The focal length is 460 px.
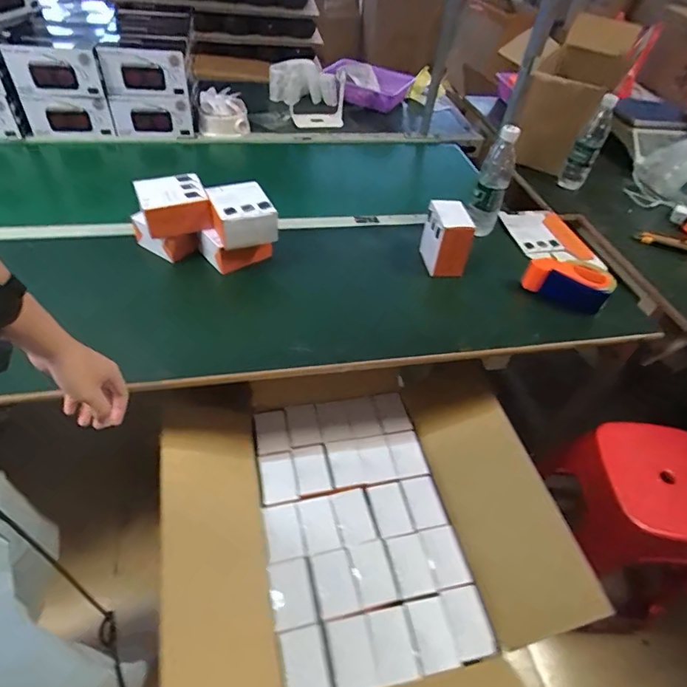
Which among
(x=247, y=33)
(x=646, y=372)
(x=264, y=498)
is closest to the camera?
(x=264, y=498)

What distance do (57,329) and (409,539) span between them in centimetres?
62.6

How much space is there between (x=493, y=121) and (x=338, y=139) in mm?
595

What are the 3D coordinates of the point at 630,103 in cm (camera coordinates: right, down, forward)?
(91.6, -76.5, 147.7)

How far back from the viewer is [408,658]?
0.682 meters

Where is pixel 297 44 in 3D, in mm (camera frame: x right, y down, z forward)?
(-178, -1154, 1786)

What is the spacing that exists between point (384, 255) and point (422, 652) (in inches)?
27.77

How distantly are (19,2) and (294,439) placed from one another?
122.3 centimetres

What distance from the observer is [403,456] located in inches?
35.23

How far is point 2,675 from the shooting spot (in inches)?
15.96

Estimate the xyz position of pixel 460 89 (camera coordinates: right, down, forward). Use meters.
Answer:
(0.523, -1.136, 2.064)

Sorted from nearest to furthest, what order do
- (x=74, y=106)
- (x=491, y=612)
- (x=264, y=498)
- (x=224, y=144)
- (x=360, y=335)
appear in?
(x=491, y=612)
(x=264, y=498)
(x=360, y=335)
(x=74, y=106)
(x=224, y=144)

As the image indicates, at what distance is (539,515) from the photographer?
0.756 m

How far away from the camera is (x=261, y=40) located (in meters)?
1.704

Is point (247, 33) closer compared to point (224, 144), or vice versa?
point (224, 144)

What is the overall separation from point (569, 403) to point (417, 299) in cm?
96.3

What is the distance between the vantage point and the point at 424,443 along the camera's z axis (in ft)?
3.000

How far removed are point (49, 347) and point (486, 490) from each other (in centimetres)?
70.3

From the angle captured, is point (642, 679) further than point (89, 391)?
Yes

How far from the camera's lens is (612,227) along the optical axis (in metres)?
1.085

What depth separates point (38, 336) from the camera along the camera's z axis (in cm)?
51.8

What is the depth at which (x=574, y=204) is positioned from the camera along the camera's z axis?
45.62 inches

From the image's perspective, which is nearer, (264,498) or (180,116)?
(264,498)
